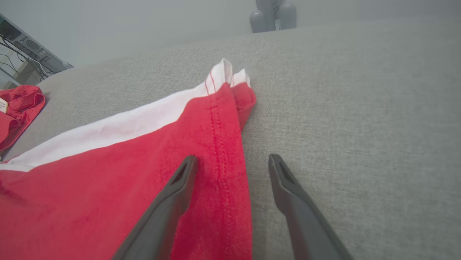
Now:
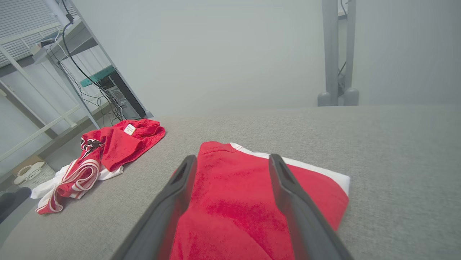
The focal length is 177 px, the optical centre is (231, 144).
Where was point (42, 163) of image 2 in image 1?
out of view
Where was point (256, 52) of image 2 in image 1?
out of view
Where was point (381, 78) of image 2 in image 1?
out of view
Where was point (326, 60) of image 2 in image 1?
out of view
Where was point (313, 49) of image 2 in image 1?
out of view
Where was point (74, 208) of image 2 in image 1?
out of view
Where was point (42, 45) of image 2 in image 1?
out of view
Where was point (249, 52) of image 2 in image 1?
out of view
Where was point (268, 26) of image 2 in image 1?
out of view
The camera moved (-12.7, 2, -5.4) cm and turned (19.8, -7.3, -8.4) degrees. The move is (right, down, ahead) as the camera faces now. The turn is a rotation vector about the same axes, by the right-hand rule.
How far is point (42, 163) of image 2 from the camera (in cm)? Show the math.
Same point in image 1: out of view, so can't triangulate
Depth ≈ 113.2 cm
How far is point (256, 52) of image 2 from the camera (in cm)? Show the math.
Same point in image 1: out of view, so can't triangulate
Depth ≈ 56.7 cm
